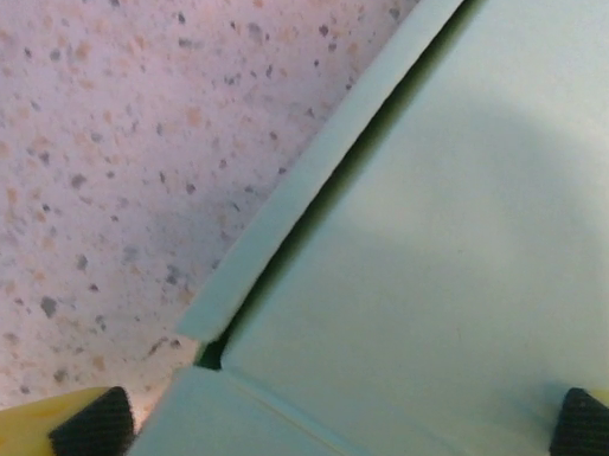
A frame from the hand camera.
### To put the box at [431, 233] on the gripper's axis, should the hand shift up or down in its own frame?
Move up.

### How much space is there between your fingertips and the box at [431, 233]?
Looks like 40 millimetres.

